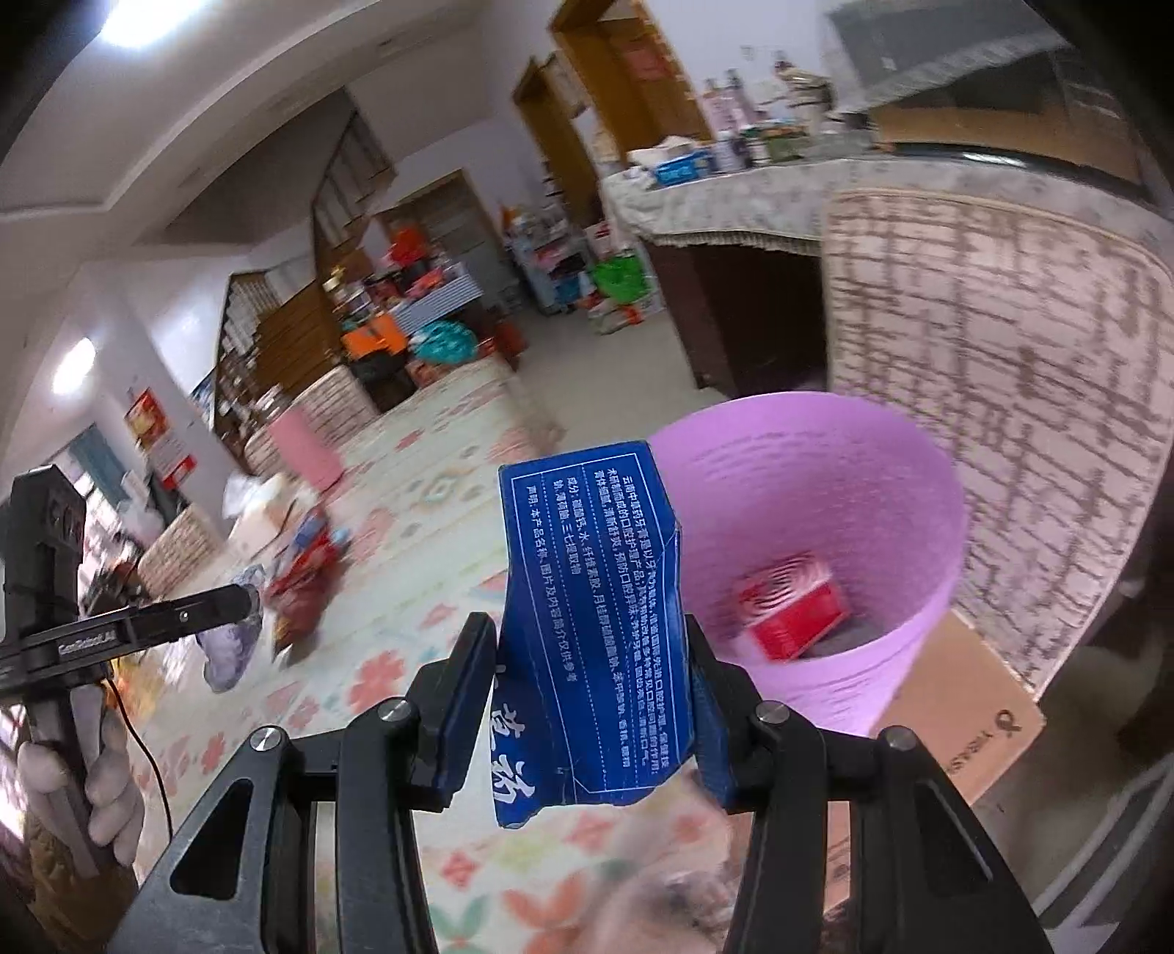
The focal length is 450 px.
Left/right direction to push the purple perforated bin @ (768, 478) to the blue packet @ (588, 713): left.
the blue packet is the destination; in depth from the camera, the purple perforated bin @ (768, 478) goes closer
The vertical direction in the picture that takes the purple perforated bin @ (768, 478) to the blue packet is down.
